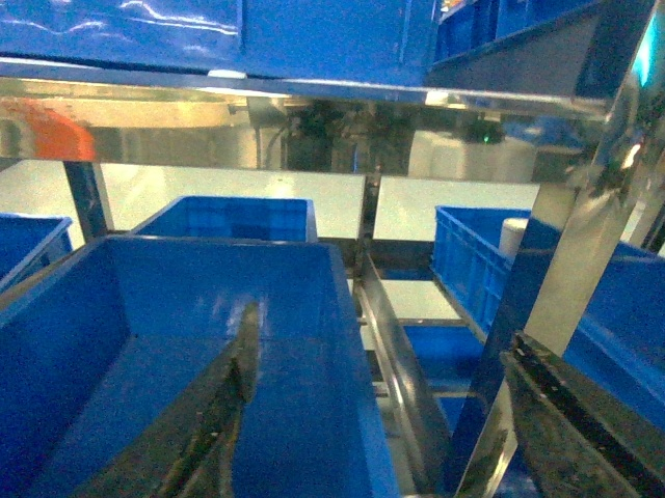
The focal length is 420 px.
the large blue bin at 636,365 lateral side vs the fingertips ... right
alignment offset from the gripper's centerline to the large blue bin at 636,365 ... right by 0.283 meters, down by 0.233 meters
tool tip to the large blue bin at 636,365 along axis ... 0.223 meters
